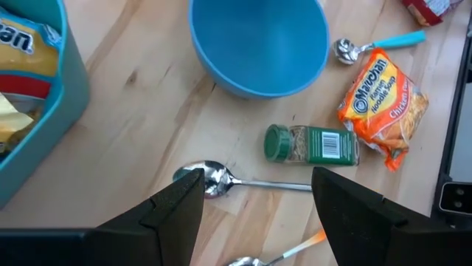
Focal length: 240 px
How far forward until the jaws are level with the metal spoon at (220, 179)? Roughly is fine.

Approximately 5 in.

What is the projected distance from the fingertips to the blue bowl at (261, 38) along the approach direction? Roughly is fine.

9 in ahead.

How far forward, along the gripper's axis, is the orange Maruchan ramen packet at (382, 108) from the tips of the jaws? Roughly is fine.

Approx. 8 in.

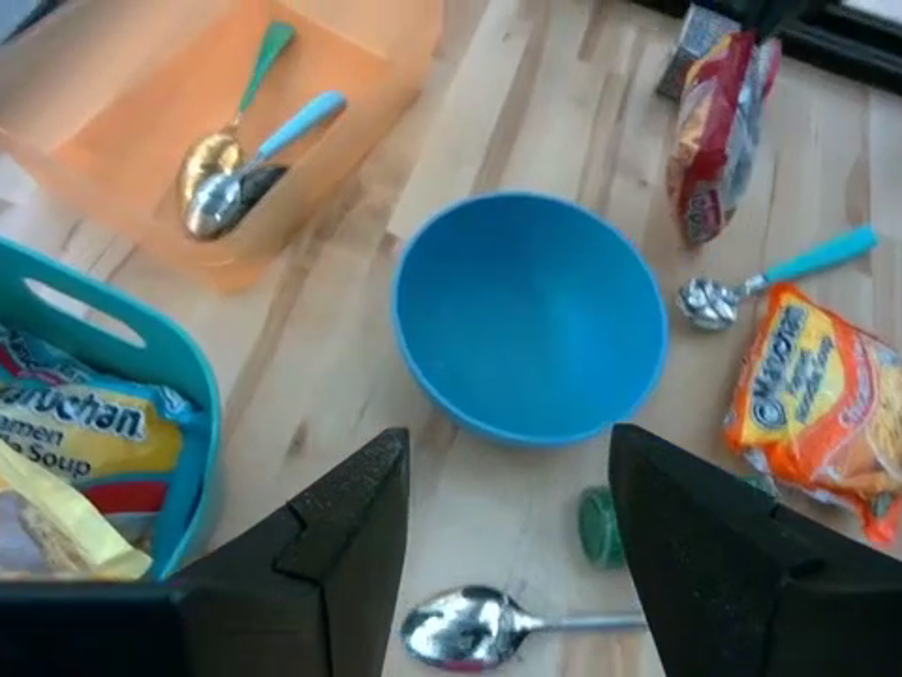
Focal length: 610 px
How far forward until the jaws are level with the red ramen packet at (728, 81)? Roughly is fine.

Approximately 11 in.

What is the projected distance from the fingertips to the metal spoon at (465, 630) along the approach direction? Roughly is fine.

6 in ahead.

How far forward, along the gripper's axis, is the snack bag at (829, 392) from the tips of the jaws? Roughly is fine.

Approx. 9 in.

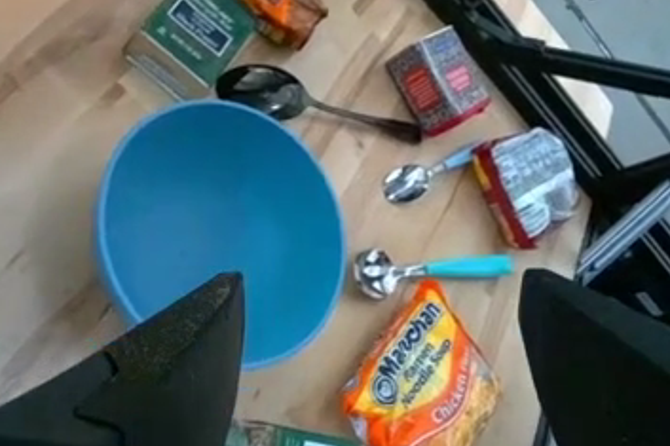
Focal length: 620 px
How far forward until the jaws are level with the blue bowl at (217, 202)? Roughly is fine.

Approximately 11 in.

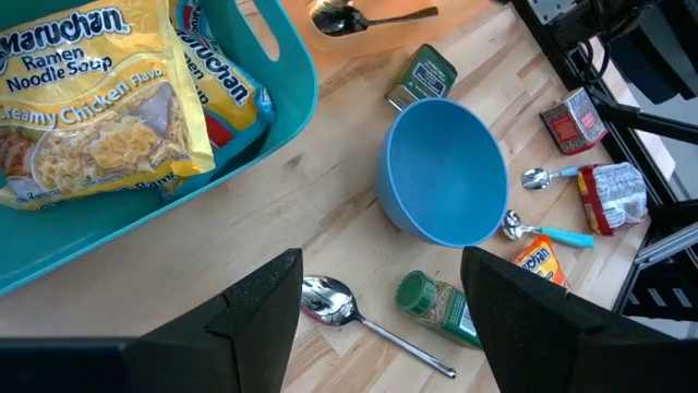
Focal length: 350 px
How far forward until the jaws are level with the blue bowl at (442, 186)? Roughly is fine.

Approximately 12 in.

